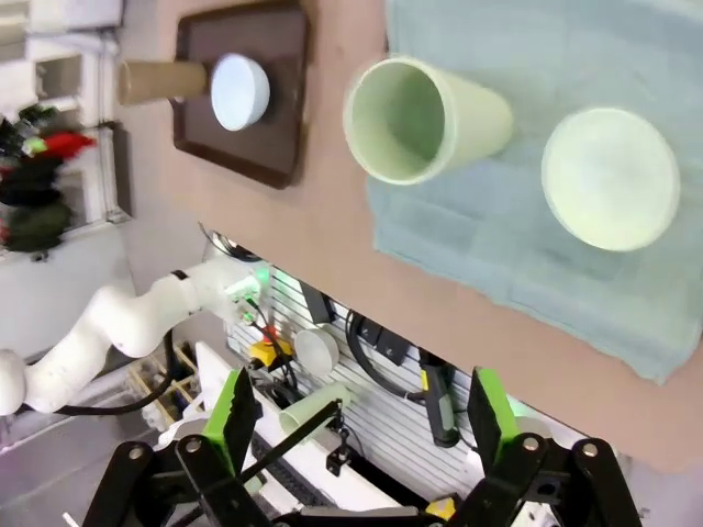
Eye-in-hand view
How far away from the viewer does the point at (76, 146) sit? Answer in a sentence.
In this image, the depth of the point at (76, 146) is roughly 114.1 inches.
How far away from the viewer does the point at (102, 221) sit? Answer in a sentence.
In this image, the depth of the point at (102, 221) is roughly 142.2 inches.
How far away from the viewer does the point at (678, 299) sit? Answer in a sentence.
In this image, the depth of the point at (678, 299) is roughly 11.0 inches.
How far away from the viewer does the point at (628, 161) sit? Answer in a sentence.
In this image, the depth of the point at (628, 161) is roughly 10.3 inches.
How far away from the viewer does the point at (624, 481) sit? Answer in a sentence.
In this image, the depth of the point at (624, 481) is roughly 3.0 inches.
